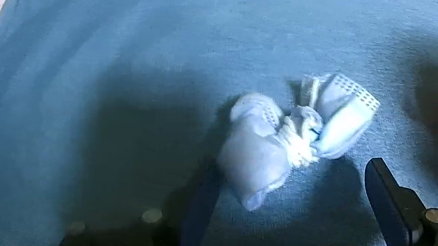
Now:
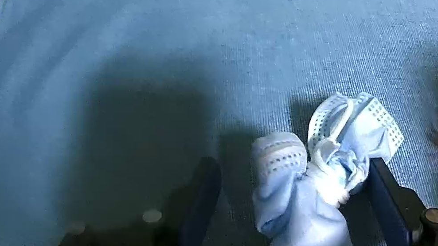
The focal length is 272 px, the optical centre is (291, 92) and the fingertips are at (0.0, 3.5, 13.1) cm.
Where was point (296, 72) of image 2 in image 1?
[291, 61]
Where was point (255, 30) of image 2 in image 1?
[254, 25]
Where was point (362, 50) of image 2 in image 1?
[351, 44]
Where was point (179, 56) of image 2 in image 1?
[186, 46]
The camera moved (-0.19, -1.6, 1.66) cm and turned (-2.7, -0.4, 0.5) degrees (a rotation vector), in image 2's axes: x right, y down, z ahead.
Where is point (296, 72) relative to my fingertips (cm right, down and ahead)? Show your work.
In image 1: (291, 61)
Lens distortion: small
Corrected for the turn = (291, 61) rotated by (2.7, 0.4, -0.5) degrees = (293, 48)
Shift in y = 48 - 72 = -24 px
Pixels from centre = 48 - 92 = -44 px
Depth = (focal length * move down - pixels from centre * move ahead) / shift = (272 * (-1.6) - (-44) * 1.66) / (-24) = (-435.2 - (-73.04)) / (-24) = -362.16 / (-24) = 15.1 cm
Right of the camera = (x - centre x) * depth / focal length = (296 - 291) * 15.1 / 272 = 0.3 cm
Down from the camera = (y - centre y) * depth / focal length = (72 - 92) * 15.1 / 272 = -1.1 cm
From the fingertips = (right, down, depth) - fingertips = (0.3, -1.1, 15.1) - (0.0, 3.5, 13.1) = (0.3, -4.6, 2.0) cm
Between the fingers? no
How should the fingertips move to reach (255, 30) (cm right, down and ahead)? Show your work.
In image 1: (254, 25)
Lens distortion: too large to triangulate
Depth ~ 16.6 cm
Right of the camera = (x - centre x) * depth / focal length = (255 - 291) * 16.6 / 272 = -2.2 cm
Down from the camera = (y - centre y) * depth / focal length = (30 - 92) * 16.6 / 272 = -3.8 cm
From the fingertips = (right, down, depth) - fingertips = (-2.2, -3.8, 16.6) - (0.0, 3.5, 13.1) = (-2.2, -7.3, 3.5) cm
Between the fingers? no
